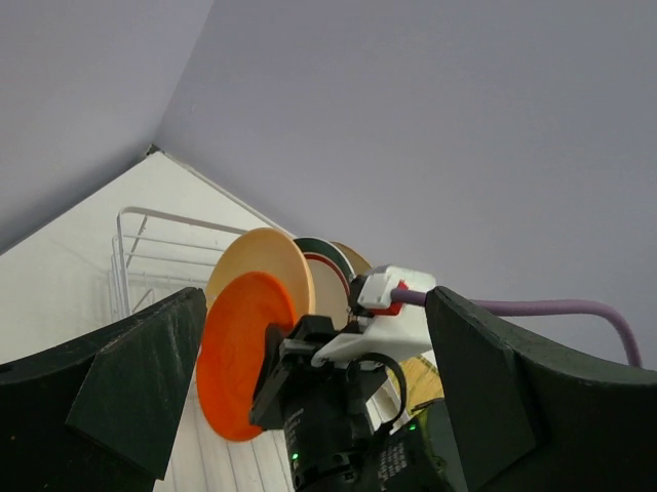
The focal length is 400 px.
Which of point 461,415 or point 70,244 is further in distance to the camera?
point 70,244

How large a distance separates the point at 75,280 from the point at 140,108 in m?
0.30

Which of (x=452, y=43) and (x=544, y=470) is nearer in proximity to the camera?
(x=544, y=470)

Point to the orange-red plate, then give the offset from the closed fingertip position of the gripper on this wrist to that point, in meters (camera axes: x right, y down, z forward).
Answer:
(236, 347), offset (-0.090, 0.081, 0.255)

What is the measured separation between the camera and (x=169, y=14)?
52.7cm

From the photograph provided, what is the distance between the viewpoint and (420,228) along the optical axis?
0.80m

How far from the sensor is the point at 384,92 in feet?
2.17

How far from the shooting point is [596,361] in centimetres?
8.0

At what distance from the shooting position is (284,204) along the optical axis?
80.6 cm

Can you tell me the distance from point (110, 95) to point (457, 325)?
0.55 meters

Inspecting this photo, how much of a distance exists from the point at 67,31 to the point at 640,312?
1.06 metres

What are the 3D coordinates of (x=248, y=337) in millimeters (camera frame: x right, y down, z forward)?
(-82, 85, 398)

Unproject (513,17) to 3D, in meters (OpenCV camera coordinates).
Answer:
(0.264, -0.339, 0.574)

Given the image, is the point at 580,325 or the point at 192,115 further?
the point at 580,325

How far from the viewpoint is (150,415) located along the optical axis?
10.5cm

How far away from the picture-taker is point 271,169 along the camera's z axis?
76.7 cm

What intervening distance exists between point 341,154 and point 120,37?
386 millimetres

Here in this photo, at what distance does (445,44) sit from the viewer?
0.61 meters
